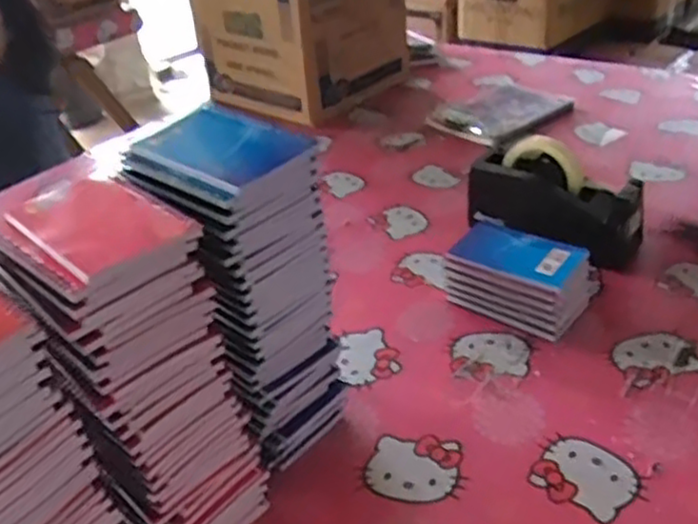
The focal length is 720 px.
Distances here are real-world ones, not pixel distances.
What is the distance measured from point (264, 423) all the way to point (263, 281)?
13.5 centimetres

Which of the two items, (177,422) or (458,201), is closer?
(177,422)

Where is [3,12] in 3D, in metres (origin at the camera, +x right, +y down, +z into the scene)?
(-0.805, -0.580, 1.666)

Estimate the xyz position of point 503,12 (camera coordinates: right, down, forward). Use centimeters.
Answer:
(49.7, -80.2, 230.3)

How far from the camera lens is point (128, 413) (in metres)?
0.477

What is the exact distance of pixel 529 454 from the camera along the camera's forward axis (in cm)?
62.0

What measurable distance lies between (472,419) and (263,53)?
0.836 meters

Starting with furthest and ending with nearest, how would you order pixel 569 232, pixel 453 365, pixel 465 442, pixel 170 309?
pixel 569 232 > pixel 453 365 > pixel 465 442 > pixel 170 309

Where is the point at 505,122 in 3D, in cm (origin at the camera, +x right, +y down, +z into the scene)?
(25.1, -22.4, 114.8)

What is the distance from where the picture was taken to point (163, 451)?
507 mm

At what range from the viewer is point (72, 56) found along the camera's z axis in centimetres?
212.0

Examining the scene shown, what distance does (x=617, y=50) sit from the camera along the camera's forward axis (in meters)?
2.646

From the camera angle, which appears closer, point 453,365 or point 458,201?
point 453,365

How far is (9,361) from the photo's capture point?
1.300 feet

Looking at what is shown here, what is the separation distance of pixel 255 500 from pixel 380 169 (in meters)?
0.647

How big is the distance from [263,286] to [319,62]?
0.812 metres

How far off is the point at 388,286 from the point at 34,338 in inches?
19.69

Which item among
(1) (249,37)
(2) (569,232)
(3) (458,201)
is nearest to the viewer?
(2) (569,232)

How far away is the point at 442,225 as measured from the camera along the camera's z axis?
0.946 meters

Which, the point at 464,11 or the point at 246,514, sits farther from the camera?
the point at 464,11

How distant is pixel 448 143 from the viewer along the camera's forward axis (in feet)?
3.831

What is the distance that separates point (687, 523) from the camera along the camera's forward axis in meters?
0.551

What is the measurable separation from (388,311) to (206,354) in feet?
1.050
